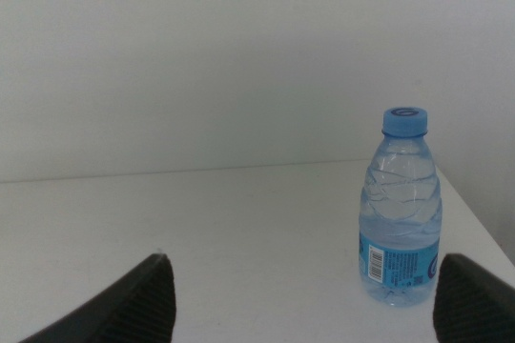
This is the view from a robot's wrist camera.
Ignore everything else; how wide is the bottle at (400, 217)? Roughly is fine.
~0.06 m
